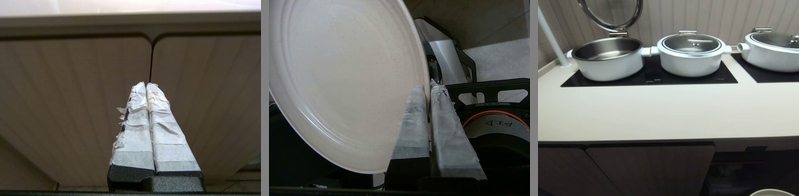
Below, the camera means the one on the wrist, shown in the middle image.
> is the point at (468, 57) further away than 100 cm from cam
No
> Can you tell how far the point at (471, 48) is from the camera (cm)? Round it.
Around 88 cm
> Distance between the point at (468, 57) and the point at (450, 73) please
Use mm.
Around 103 mm
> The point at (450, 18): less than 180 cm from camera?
Yes
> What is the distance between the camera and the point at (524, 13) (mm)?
Around 724 mm
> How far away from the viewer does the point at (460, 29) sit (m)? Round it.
Around 0.87 m
